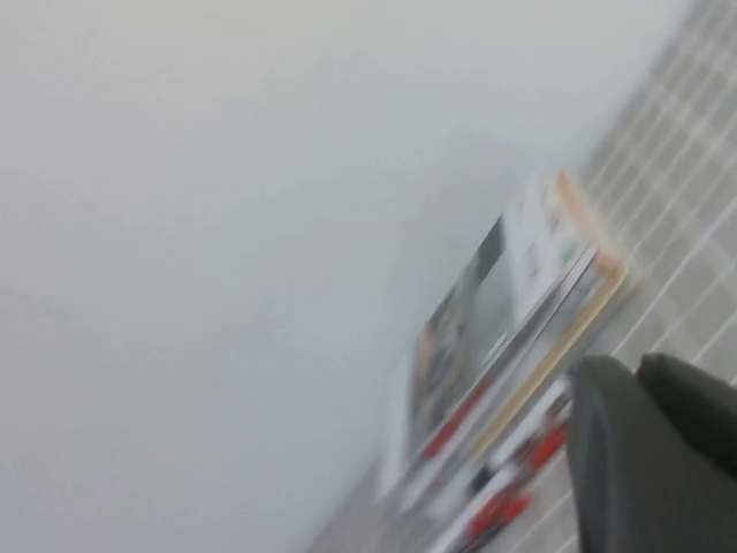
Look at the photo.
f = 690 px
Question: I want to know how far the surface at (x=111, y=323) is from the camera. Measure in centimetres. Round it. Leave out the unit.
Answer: 72

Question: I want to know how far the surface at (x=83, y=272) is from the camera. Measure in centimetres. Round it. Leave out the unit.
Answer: 70

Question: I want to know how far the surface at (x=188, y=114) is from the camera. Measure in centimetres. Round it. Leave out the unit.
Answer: 63

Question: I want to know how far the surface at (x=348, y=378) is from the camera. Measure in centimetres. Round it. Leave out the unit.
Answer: 78

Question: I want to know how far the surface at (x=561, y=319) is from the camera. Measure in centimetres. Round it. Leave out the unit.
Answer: 51

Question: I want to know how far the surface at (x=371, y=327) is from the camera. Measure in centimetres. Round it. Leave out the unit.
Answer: 75

